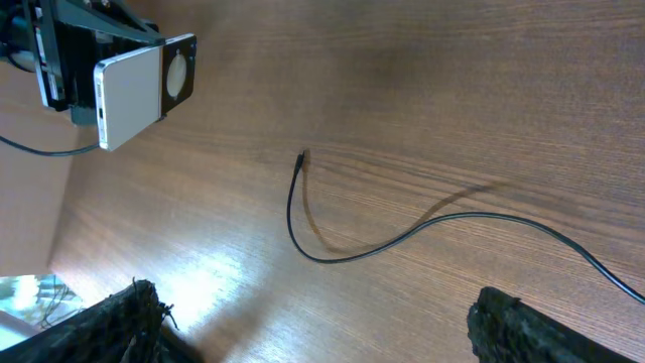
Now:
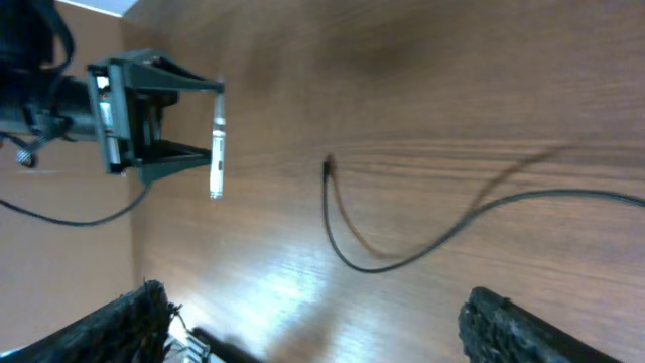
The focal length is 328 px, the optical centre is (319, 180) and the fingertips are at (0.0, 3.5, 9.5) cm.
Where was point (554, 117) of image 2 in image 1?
[502, 158]
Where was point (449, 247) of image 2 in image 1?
[394, 250]
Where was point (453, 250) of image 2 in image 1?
[396, 253]
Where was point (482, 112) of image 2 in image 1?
[447, 142]
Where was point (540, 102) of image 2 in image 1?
[493, 144]
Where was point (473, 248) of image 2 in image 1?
[414, 254]
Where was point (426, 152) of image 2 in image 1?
[394, 165]
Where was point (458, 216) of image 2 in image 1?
[408, 224]
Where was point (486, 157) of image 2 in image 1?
[443, 180]
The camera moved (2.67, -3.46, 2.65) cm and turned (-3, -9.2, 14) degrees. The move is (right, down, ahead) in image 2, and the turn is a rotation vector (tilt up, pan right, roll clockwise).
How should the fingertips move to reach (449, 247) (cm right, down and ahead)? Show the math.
Match in image 1: (394, 250)
Lens distortion: small
Corrected for the turn = (394, 250) rotated by (3, 9.2, -14) degrees = (464, 208)
Disparity in y = 208 - 247 = -39 px
Pixels from centre = 208 - 180 = 28 px
Depth = (focal length · move down - pixels from centre · move ahead) / disparity = (328 · (-3.46) - 28 · 2.65) / (-39) = (-1134.88 - 74.2) / (-39) = -1209.08 / (-39) = 31.0 cm
Right of the camera = (x - centre x) · depth / focal length = (449 - 319) · 31.0 / 328 = 12.3 cm
Down from the camera = (y - centre y) · depth / focal length = (247 - 180) · 31.0 / 328 = 6.3 cm
Offset = (right, down, depth) - fingertips = (12.3, 6.3, 31.0) - (0.0, 3.5, 9.5) = (12.3, 2.8, 21.5) cm
If I closed now, would that point be between the fingertips? no
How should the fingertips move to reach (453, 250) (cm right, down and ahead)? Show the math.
Match in image 1: (396, 253)
Lens distortion: small
Corrected for the turn = (396, 253) rotated by (3, 9.2, -14) degrees = (467, 211)
Disparity in y = 211 - 250 = -39 px
Pixels from centre = 211 - 180 = 31 px
Depth = (focal length · move down - pixels from centre · move ahead) / disparity = (328 · (-3.46) - 31 · 2.65) / (-39) = (-1134.88 - 82.15) / (-39) = -1217.03 / (-39) = 31.2 cm
Right of the camera = (x - centre x) · depth / focal length = (453 - 319) · 31.2 / 328 = 12.7 cm
Down from the camera = (y - centre y) · depth / focal length = (250 - 180) · 31.2 / 328 = 6.7 cm
Offset = (right, down, depth) - fingertips = (12.7, 6.7, 31.2) - (0.0, 3.5, 9.5) = (12.7, 3.2, 21.7) cm
If I closed now, would that point be between the fingertips? no
